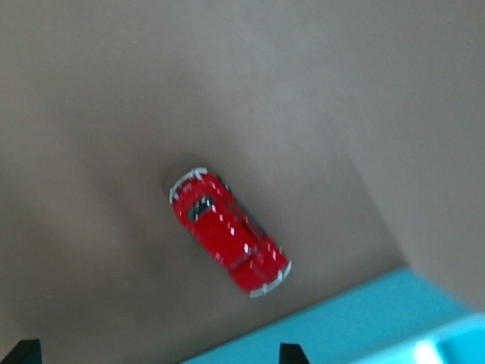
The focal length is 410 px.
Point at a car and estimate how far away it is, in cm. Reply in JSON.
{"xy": [207, 209], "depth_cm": 30.4}
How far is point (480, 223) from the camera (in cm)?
32.0
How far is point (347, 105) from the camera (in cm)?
30.6
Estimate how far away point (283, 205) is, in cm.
33.0
